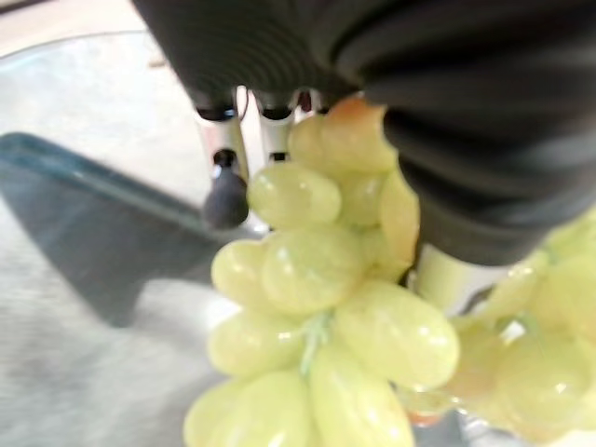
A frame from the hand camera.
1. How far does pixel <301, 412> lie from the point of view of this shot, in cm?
In camera coordinates, pixel <301, 412> has a depth of 7.9 cm.
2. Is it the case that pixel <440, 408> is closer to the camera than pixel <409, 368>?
no
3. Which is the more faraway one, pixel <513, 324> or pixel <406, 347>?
Comparing pixel <513, 324> with pixel <406, 347>, the object at greater depth is pixel <513, 324>.
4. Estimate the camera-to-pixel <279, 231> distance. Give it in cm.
From the lens, pixel <279, 231> is about 9.6 cm away.
